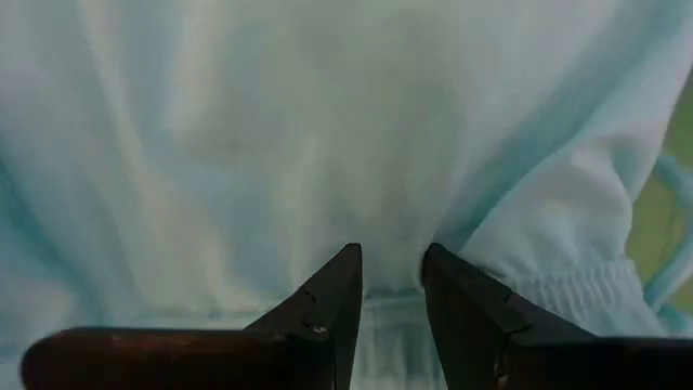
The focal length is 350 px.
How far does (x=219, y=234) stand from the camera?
0.417 ft

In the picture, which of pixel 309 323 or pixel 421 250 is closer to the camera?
pixel 309 323

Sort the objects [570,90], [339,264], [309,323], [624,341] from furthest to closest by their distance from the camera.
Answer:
[570,90] → [339,264] → [309,323] → [624,341]

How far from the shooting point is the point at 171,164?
12.4 cm

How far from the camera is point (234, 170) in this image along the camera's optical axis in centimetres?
12.4

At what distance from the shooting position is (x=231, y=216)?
12.6 centimetres

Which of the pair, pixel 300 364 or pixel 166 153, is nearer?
pixel 300 364

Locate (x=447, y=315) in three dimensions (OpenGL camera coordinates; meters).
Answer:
(0.023, -0.027, -0.081)

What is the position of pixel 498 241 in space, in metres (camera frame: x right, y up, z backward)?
(0.047, -0.014, -0.110)

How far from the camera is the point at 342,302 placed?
68 mm

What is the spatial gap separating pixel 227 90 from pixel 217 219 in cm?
4.5

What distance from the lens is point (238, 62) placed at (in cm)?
11.7

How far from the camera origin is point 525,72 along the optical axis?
0.108m

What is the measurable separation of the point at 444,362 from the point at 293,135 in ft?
0.271

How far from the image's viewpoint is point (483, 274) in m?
0.081

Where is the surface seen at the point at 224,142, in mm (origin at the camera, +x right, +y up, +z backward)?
(-43, 19, -122)

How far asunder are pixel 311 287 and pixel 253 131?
0.068 m

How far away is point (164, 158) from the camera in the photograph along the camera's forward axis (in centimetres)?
12.4

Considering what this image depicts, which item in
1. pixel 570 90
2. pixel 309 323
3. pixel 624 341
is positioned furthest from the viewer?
pixel 570 90

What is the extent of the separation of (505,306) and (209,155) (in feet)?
0.339

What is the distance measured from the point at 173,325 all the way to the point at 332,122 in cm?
9.8

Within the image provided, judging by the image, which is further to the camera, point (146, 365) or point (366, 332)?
point (366, 332)
